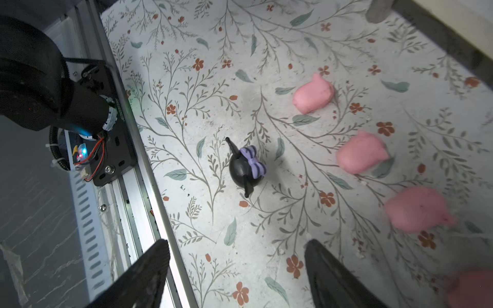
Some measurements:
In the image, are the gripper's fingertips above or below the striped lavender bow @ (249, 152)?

below

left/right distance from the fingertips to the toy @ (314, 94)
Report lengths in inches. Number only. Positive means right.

3.4

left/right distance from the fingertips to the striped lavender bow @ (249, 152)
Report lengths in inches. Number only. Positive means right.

0.5

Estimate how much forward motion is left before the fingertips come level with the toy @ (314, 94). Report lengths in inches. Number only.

5.2

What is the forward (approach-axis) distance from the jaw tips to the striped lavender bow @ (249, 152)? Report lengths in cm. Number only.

7.8

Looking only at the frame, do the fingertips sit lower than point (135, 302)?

no

